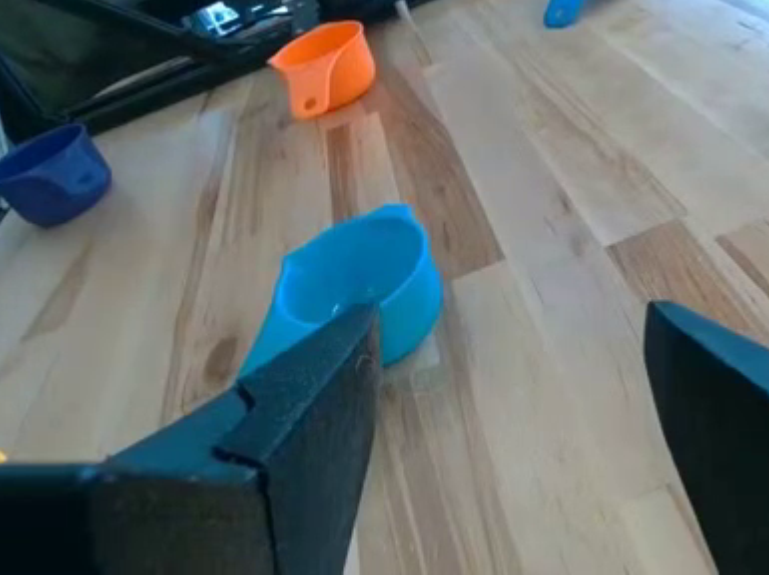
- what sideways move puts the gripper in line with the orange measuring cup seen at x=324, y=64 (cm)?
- 11.4 centimetres left
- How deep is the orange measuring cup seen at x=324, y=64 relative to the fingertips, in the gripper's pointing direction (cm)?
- approximately 40.9 centimetres
